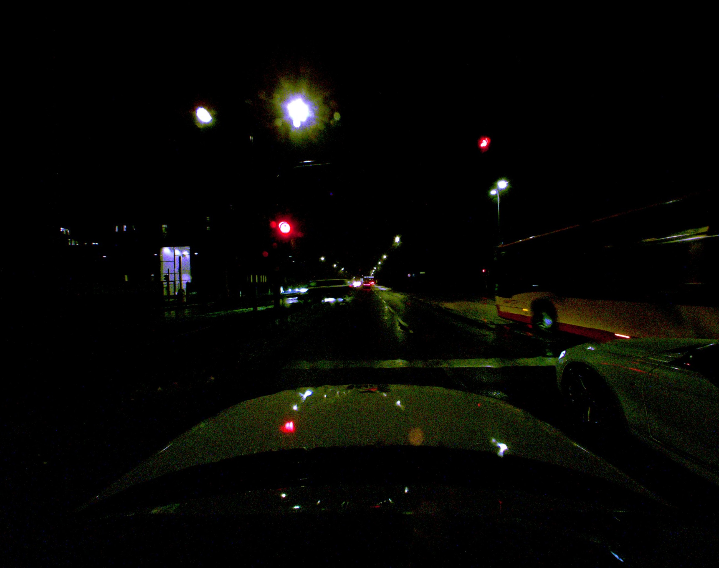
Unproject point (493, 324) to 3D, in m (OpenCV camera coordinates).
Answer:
(4.44, 1.44, 9.29)

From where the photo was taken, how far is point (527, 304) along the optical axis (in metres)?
8.08

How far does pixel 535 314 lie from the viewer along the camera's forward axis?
7688 millimetres

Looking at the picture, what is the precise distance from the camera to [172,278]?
28185 millimetres

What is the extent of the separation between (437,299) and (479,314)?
350 inches

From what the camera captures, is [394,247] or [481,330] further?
[394,247]

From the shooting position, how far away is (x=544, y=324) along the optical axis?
724 cm

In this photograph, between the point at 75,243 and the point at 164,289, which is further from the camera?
the point at 164,289

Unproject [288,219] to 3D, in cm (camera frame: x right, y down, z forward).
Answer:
(-249, -203, 879)

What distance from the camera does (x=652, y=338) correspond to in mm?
2661

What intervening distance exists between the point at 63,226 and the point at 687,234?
9.32 metres

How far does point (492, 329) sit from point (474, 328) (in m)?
0.59

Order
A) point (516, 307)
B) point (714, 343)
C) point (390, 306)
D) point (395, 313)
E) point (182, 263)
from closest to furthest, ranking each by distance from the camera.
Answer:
point (714, 343) → point (516, 307) → point (395, 313) → point (390, 306) → point (182, 263)

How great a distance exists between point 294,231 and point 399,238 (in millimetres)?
45851

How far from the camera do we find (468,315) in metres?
12.0

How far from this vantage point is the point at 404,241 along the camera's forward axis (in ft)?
186

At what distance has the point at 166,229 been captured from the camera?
42563mm

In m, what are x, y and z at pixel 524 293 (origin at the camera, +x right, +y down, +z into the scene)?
(4.85, 0.33, 8.17)

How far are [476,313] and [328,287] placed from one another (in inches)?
539

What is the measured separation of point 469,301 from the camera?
60.7 ft

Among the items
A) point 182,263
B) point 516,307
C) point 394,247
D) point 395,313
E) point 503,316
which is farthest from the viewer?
point 394,247

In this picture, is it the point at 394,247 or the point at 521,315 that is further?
the point at 394,247

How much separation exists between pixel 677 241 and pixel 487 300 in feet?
45.6
